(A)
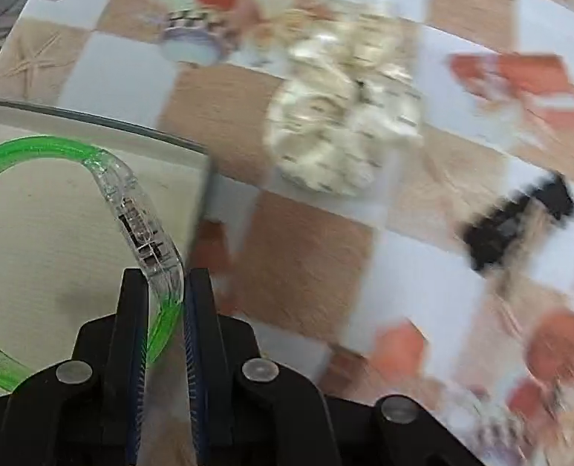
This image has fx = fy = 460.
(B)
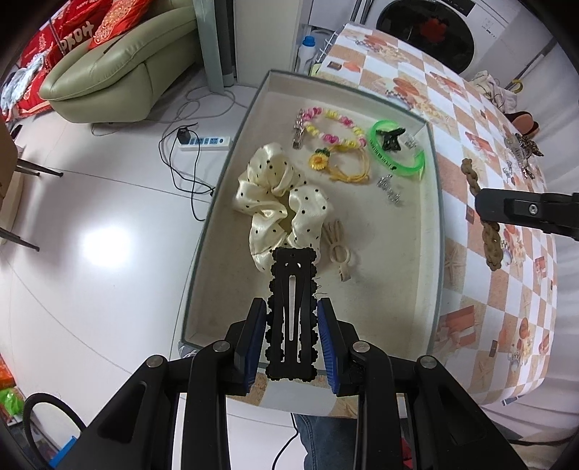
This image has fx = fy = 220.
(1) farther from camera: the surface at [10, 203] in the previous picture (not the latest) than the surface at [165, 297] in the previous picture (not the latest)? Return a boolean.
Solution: true
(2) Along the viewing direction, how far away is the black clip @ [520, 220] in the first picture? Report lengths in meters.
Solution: 0.230m
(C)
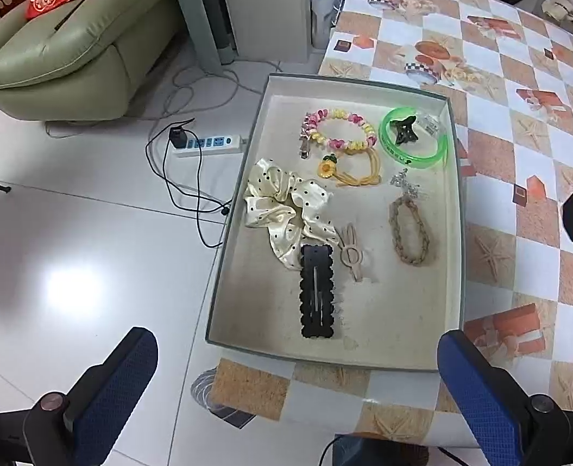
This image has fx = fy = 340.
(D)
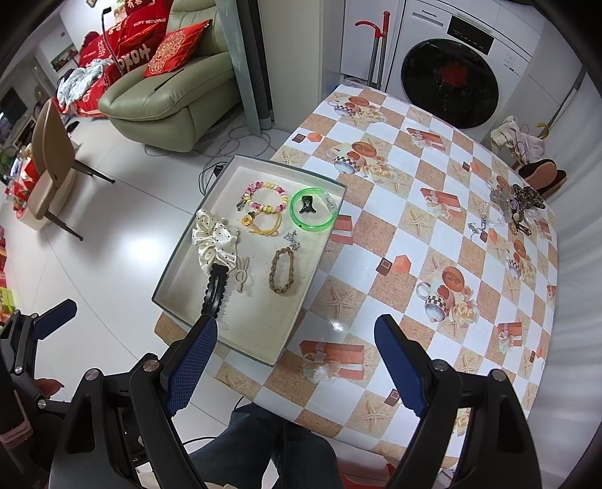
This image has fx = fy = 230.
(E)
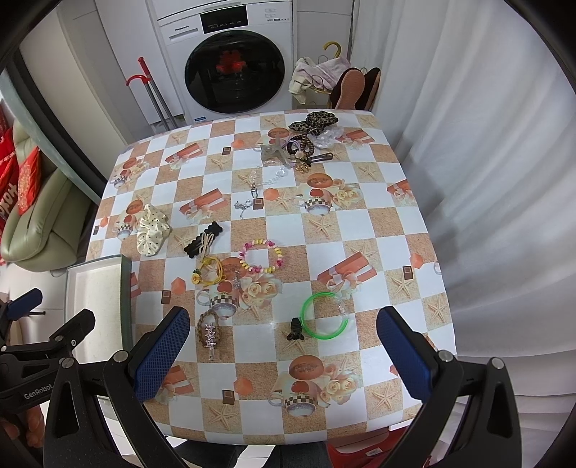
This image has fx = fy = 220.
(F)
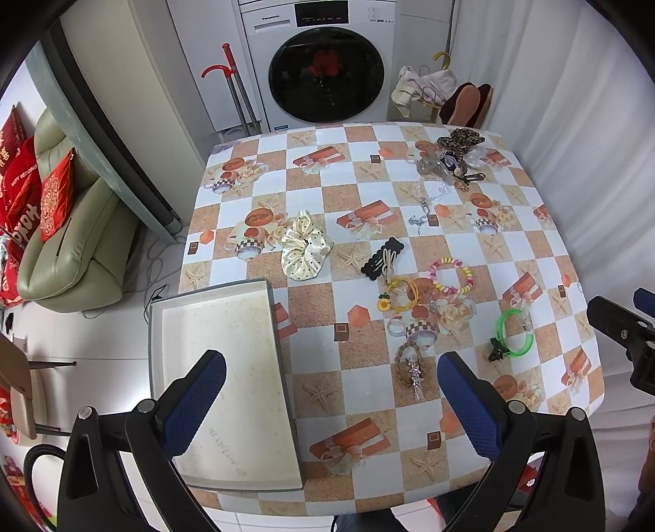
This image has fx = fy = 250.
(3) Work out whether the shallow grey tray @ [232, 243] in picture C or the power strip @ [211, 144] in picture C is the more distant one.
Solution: the power strip
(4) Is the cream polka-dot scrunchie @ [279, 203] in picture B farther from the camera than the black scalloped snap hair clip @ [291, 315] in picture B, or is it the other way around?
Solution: the cream polka-dot scrunchie
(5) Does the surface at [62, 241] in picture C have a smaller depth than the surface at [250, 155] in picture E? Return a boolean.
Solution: false
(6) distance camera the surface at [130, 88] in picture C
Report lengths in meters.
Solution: 0.889m
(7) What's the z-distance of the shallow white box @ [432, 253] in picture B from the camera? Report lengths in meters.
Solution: 0.192m
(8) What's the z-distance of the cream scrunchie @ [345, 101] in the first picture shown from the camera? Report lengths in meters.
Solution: 0.224m
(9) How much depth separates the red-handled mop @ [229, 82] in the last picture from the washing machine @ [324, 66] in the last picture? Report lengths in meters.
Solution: 0.127m
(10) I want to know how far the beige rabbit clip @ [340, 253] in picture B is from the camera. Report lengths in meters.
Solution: 0.195m
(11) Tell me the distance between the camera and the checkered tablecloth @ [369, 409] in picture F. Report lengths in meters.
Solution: 0.298m
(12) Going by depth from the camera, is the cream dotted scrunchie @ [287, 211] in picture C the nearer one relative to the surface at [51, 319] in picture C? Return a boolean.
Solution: true
